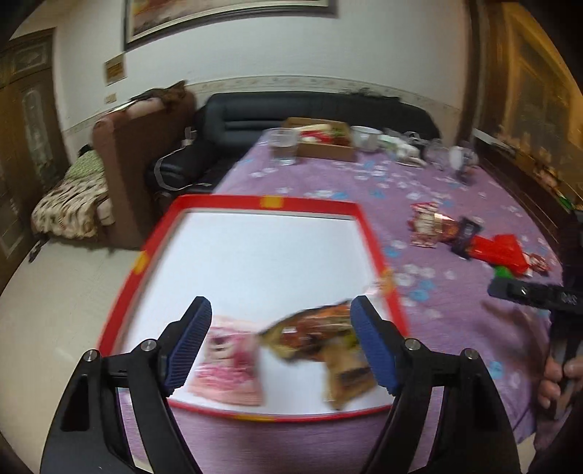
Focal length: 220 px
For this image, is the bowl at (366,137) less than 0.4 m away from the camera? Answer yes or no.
no
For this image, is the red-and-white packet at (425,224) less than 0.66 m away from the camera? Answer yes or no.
yes
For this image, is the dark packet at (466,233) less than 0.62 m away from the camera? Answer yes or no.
yes
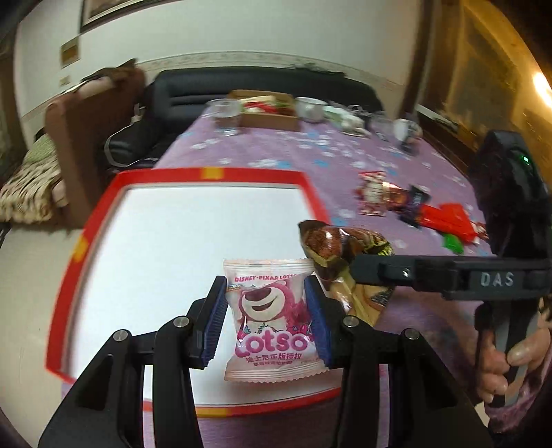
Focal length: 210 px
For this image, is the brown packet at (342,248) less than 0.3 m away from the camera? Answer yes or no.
yes
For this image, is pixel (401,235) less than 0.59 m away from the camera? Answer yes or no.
yes
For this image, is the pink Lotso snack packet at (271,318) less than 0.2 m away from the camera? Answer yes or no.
yes
